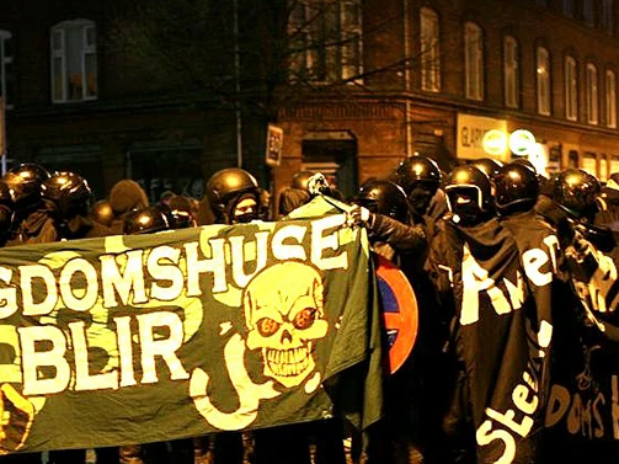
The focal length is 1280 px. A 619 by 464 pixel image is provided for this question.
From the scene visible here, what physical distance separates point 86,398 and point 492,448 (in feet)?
8.21

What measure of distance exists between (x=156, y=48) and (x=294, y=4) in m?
3.06

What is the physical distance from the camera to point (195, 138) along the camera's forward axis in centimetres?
3112

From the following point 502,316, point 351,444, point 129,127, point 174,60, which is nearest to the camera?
point 502,316

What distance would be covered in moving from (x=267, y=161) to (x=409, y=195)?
1083 cm

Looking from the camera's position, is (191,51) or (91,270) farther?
(191,51)

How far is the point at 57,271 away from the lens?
26.1 ft

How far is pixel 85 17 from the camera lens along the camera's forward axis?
32.9 m

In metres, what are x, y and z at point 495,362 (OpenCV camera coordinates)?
(1.12, 0.78, 7.66)

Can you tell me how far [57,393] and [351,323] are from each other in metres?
1.95

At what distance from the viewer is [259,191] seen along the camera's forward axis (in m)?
8.80

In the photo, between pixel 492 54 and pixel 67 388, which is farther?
pixel 492 54

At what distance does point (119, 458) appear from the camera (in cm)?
921

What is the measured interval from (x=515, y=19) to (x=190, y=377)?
32885mm

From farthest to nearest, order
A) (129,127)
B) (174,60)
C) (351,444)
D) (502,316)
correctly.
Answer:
(129,127) > (174,60) > (351,444) > (502,316)

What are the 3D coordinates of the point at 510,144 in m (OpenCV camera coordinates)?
(3.96, -1.72, 25.25)

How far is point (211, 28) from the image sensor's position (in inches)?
1028

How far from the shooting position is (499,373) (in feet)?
25.1

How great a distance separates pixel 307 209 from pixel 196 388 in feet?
4.16

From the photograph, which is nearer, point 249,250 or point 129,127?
point 249,250

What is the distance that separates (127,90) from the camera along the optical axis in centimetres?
3228

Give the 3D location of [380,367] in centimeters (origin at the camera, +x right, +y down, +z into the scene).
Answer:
(41, 78, 733)

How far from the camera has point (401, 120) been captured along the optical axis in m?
31.0
